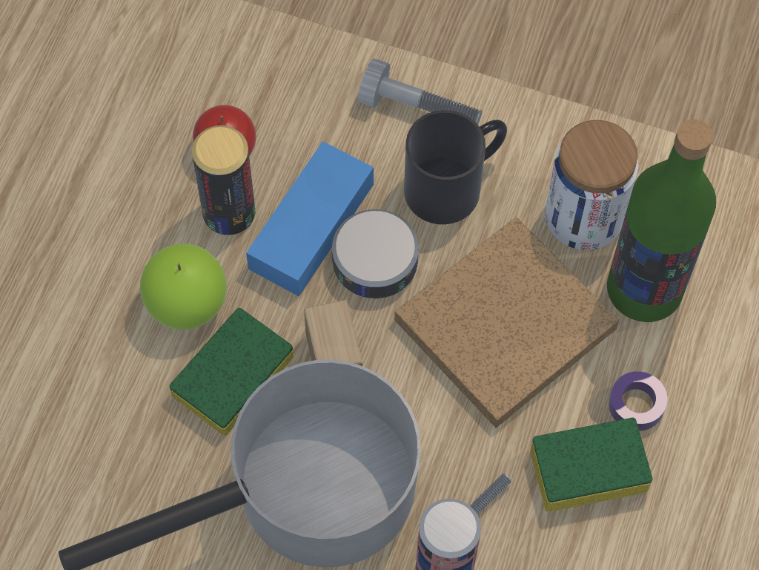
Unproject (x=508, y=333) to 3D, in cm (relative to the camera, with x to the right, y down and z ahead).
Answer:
(12.5, 4.7, 176.5)

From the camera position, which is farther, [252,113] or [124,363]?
[252,113]

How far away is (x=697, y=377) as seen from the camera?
5.812 ft

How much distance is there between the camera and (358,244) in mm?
1791

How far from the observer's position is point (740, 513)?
171.3cm

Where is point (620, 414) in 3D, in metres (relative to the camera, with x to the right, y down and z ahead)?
(0.228, 0.122, 1.734)

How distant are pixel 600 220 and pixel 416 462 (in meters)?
0.314

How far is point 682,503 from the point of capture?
171.7 centimetres

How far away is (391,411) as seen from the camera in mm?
1706

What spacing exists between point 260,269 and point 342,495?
24.3cm

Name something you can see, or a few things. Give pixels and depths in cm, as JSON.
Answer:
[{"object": "can", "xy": [375, 254], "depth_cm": 178.6}, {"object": "bolt", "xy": [405, 93], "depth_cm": 186.7}]

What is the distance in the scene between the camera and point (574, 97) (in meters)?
2.629

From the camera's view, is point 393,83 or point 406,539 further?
point 393,83

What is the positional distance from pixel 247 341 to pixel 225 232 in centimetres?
12.9

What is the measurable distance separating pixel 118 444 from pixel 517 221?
0.447 m

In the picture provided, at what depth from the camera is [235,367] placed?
68.67 inches

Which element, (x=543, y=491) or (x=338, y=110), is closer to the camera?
(x=543, y=491)

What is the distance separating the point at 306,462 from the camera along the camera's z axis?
1.727 meters
